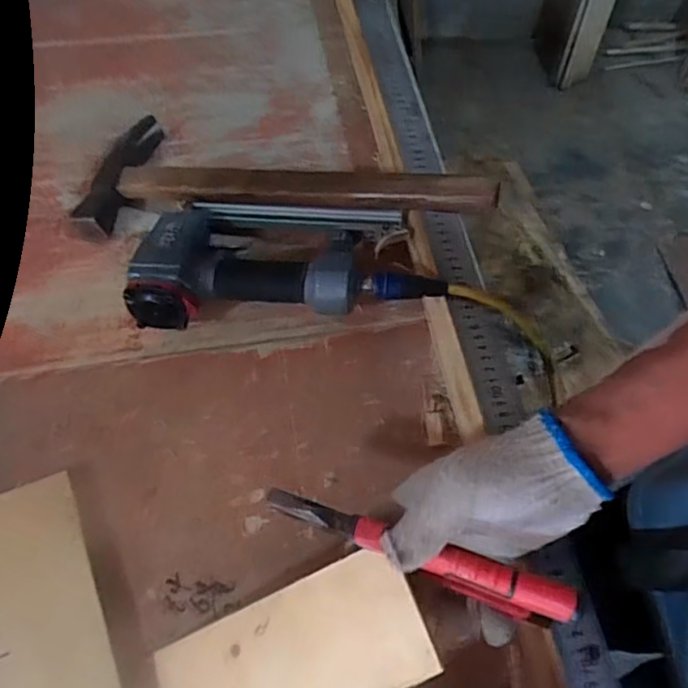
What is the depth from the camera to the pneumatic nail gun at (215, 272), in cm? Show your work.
Edges: (122, 293), (361, 272)
True size across the view ≈ 21.9 cm
Size in the image = √((361 - 122)² + (293 - 272)²) = 240 px
Focal length ≈ 570 px
Depth = focal length · true size / size in the image = 570 · 21.9 / 240 = 52.0 cm
